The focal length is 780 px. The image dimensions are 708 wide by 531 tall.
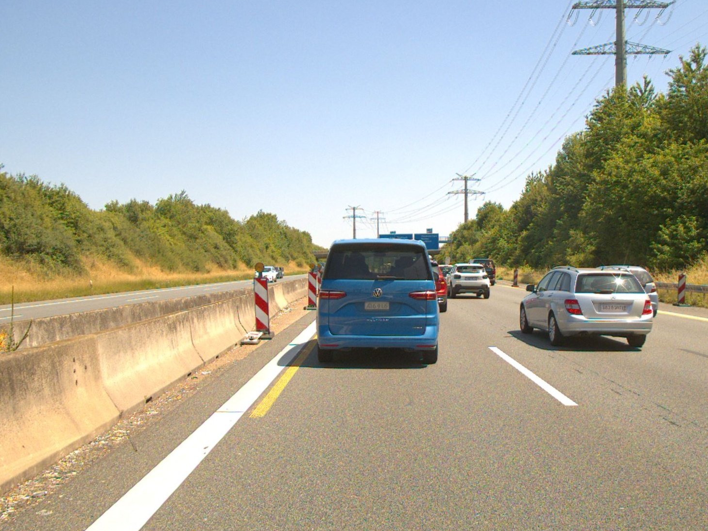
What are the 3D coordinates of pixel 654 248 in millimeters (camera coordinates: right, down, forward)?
(17031, -943, 43700)

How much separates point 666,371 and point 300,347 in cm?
636

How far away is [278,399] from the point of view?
897 cm

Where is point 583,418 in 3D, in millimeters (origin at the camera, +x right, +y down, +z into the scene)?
(2311, 1465, 7788)

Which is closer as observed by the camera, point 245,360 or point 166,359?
point 166,359

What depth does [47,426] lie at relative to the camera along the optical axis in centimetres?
616

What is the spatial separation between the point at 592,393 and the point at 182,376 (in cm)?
512

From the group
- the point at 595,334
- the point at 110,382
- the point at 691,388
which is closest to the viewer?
the point at 110,382

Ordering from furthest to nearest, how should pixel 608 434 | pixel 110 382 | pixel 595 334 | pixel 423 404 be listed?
1. pixel 595 334
2. pixel 423 404
3. pixel 110 382
4. pixel 608 434

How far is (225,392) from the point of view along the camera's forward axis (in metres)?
9.30

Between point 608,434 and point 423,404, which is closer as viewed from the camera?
point 608,434

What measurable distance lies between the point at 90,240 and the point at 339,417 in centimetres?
7396

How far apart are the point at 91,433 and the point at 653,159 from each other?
43.5 meters

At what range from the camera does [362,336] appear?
11.5 m

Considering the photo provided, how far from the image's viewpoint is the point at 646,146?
50918mm

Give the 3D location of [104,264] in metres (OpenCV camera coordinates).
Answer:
(-23.68, -0.08, 75.88)

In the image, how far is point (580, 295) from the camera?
1384 cm

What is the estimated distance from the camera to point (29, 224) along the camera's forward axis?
60.0 metres

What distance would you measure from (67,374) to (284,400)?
8.91 ft

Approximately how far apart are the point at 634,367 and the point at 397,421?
528 centimetres

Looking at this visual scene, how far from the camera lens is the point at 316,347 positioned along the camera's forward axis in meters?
14.4

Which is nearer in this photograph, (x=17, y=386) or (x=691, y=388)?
(x=17, y=386)

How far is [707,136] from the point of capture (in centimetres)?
4885
